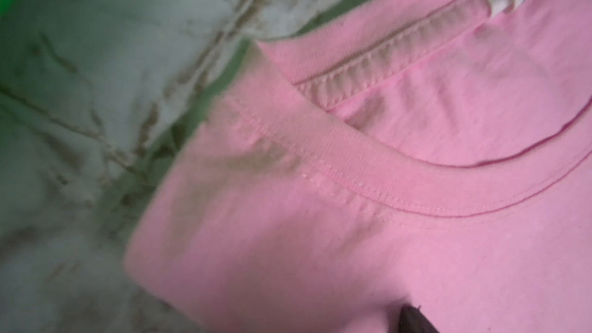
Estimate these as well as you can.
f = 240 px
Q1. What's the straight-line gap from fingertip to the pink t-shirt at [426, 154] (centimetres)?
A1. approx. 7.2 centimetres

